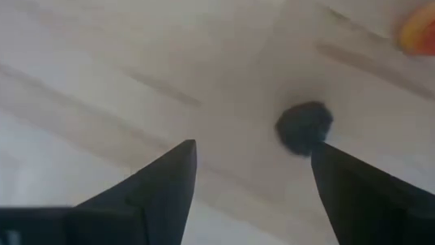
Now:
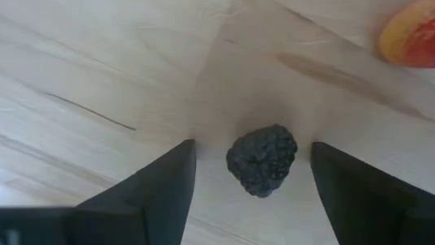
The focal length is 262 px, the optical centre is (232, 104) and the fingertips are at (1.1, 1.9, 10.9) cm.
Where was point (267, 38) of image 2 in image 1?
[311, 32]
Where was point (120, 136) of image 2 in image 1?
[186, 107]
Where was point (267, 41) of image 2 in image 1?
[310, 34]
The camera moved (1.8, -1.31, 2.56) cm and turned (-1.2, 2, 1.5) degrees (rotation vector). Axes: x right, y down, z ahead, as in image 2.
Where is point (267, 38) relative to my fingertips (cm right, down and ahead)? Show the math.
Match in image 1: (311, 32)
Lens distortion: small
With the camera's turn undone = (311, 32) rotated by (1.2, -2, -1.5) degrees = (300, 25)
Shift in x = 300 - 267 = 33 px
Pixels from centre = 300 - 232 = 68 px
Depth = (focal length · move right - pixels from centre · move ahead) / shift = (262 · 1.8 - 68 · 2.56) / 33 = (471.6 - 174.08) / 33 = 297.52 / 33 = 9.0 cm
Right of the camera = (x - centre x) · depth / focal length = (267 - 232) · 9.0 / 262 = 1.2 cm
Down from the camera = (y - centre y) · depth / focal length = (38 - 104) · 9.0 / 262 = -2.3 cm
From the fingertips = (right, down, depth) - fingertips = (1.2, -2.3, 9.0) - (1.1, 1.9, 10.9) = (0.1, -4.2, -1.9) cm
If I closed now, would that point be between the fingertips? no
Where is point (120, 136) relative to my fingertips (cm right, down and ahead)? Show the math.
Match in image 1: (186, 107)
Lens distortion: small
With the camera's turn undone = (186, 107) rotated by (1.2, -2, -1.5) degrees = (177, 103)
Shift in x = 177 - 120 = 57 px
Pixels from centre = 177 - 232 = -55 px
Depth = (focal length · move right - pixels from centre · move ahead) / shift = (262 · 1.8 - (-55) · 2.56) / 57 = (471.6 - (-140.8)) / 57 = 612.4 / 57 = 10.7 cm
Right of the camera = (x - centre x) · depth / focal length = (120 - 232) · 10.7 / 262 = -4.6 cm
Down from the camera = (y - centre y) · depth / focal length = (136 - 104) · 10.7 / 262 = 1.3 cm
From the fingertips = (right, down, depth) - fingertips = (-4.6, 1.3, 10.7) - (1.1, 1.9, 10.9) = (-5.7, -0.6, -0.2) cm
If I closed now, would that point be between the fingertips? no
